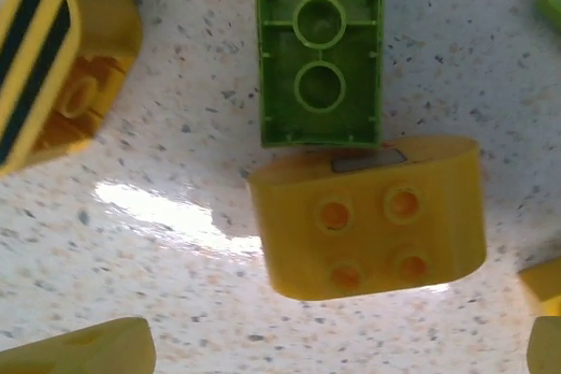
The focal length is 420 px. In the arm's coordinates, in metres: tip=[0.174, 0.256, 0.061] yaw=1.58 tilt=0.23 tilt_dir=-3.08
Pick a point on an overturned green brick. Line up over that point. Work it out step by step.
Overturned green brick: pixel (318, 29)
Going straight down, the gripper lands at: (340, 312)
Error right in the picture ≈ -0.004 m
Error up in the picture ≈ 0.068 m
Picture right, in the arm's axes = (cos(yaw), sin(yaw)) = (cos(1.58), sin(1.58)) = (-0.009, 1.000)
Picture up, in the arm's axes = (-sin(yaw), cos(yaw)) = (-1.000, -0.009)
Move = error right · picture right + error up · picture up = -0.004 · (-0.009, 1.000) + 0.068 · (-1.000, -0.009) = (-0.068, -0.005) m
Target = tip + move = (0.174, 0.256) + (-0.068, -0.005) = (0.106, 0.251) m
Distance to move = √((-0.068)² + (-0.005)²) = 0.068 m
Lined up before the move (within 0.02 m)? 0.068 ≥ 0.02, so no
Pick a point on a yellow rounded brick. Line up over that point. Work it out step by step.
Yellow rounded brick: pixel (370, 216)
Going straight down, the gripper lands at: (340, 312)
Error right in the picture ≈ 0.007 m
Error up in the picture ≈ 0.025 m
Picture right, in the arm's axes = (cos(yaw), sin(yaw)) = (cos(1.58), sin(1.58)) = (-0.009, 1.000)
Picture up, in the arm's axes = (-sin(yaw), cos(yaw)) = (-1.000, -0.009)
Move = error right · picture right + error up · picture up = 0.007 · (-0.009, 1.000) + 0.025 · (-1.000, -0.009) = (-0.025, 0.007) m
Target = tip + move = (0.174, 0.256) + (-0.025, 0.007) = (0.149, 0.263) m
Distance to move = √((-0.025)² + 0.007²) = 0.026 m
Lined up before the move (within 0.02 m)? 0.026 ≥ 0.02, so no
